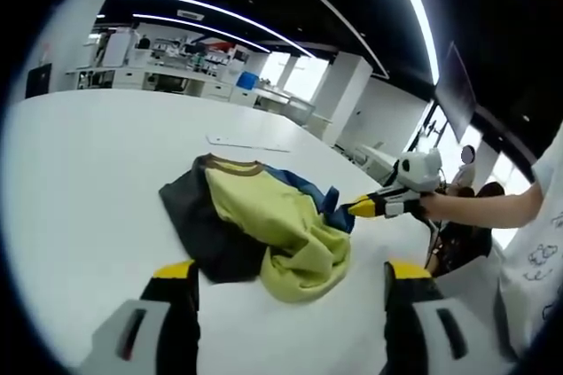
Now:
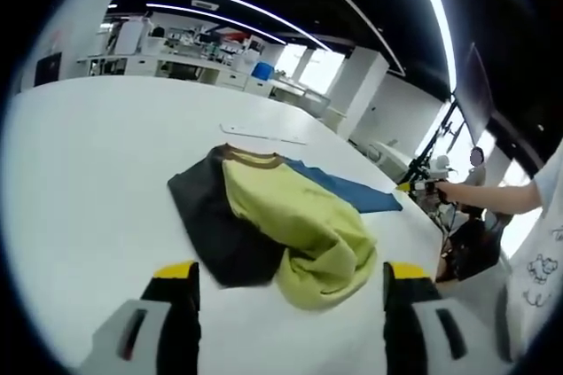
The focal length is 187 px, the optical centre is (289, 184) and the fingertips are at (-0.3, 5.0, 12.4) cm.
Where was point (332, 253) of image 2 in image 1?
[307, 250]
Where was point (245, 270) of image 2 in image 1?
[232, 268]
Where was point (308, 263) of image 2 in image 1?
[286, 260]
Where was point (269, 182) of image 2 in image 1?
[250, 187]
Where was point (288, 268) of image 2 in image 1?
[269, 265]
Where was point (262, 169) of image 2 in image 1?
[243, 176]
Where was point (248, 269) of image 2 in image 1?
[235, 266]
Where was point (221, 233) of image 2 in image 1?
[209, 235]
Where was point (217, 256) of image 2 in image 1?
[207, 255]
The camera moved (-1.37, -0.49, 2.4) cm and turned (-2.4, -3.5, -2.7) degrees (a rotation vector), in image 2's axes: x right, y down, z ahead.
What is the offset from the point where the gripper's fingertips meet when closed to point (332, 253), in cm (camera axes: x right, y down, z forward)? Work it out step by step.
Same point in image 1: (307, 250)
Lens distortion: small
Corrected for the turn = (307, 250) rotated by (2.4, 3.5, 2.7) degrees = (315, 243)
Parallax in x = 315 - 332 = -17 px
Pixels from centre = 315 - 289 = 26 px
Depth = (focal length * move right - pixels from centre * move ahead) / parallax = (187 * (-1.37) - 26 * 2.4) / (-17) = (-256.19 - 62.4) / (-17) = -318.59 / (-17) = 18.7 cm
Right of the camera: about 4.6 cm
Down from the camera: about 7.4 cm
Offset = (right, down, depth) - fingertips = (4.6, 7.4, 18.7) - (-0.3, 5.0, 12.4) = (4.9, 2.4, 6.3) cm
Would the fingertips close on that exact spot? no
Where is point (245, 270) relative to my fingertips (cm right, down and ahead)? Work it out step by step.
Same point in image 1: (232, 268)
Lens distortion: large, but it mostly cancels out here
Corrected for the turn = (232, 268) rotated by (2.4, 3.5, 2.7) degrees = (242, 255)
Parallax in y = 255 - 270 = -15 px
Pixels from centre = 255 - 184 = 71 px
Depth = (focal length * move down - pixels from centre * move ahead) / parallax = (187 * (-0.49) - 71 * 2.4) / (-15) = (-91.63 - 170.4) / (-15) = -262.03 / (-15) = 17.5 cm
Right of the camera: about -4.6 cm
Down from the camera: about 9.0 cm
Offset = (right, down, depth) - fingertips = (-4.6, 9.0, 17.5) - (-0.3, 5.0, 12.4) = (-4.3, 4.0, 5.1) cm
Would the fingertips close on that exact spot? no
